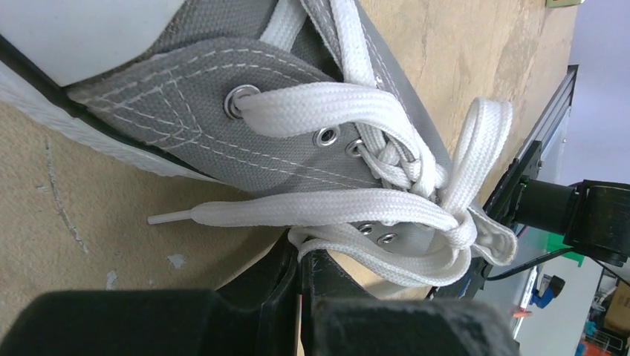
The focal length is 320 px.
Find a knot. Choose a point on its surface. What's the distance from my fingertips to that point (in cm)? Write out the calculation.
Where the fingertips would meet: pixel (302, 235), depth ≈ 14.8 cm
Knot: pixel (460, 236), depth ≈ 10.4 cm
Ahead = object depth - fingertip depth = 10.4 - 14.8 = -4.4 cm
Right of the fingertips ≈ 5.4 cm
Down from the fingertips ≈ -0.7 cm
Straight-line distance = √(ahead² + right² + down²) = √((-4.4)² + 5.4² + (-0.7)²) = 7.0 cm
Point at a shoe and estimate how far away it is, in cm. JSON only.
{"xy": [252, 96], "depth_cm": 6.9}
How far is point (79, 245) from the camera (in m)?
0.095
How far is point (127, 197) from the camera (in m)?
0.102
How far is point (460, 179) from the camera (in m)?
0.102
